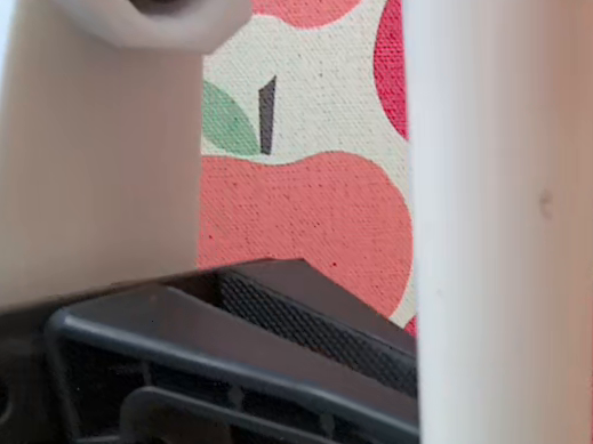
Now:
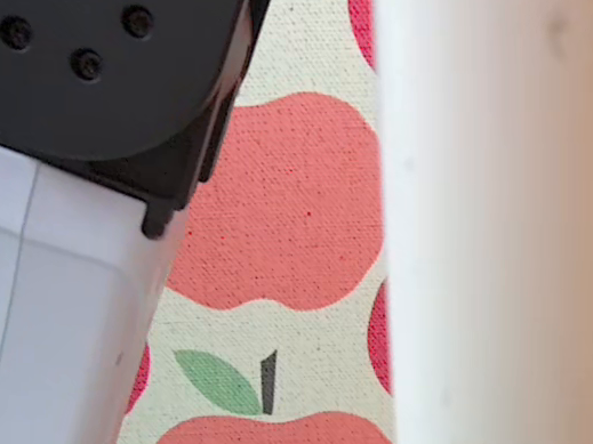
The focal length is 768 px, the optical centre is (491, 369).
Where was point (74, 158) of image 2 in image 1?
moved
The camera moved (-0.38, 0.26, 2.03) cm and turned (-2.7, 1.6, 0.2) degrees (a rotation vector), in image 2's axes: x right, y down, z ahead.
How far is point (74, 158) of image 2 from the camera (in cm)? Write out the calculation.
In image 1: it moved, so can't triangulate
Depth by eye ~ 14.8 cm
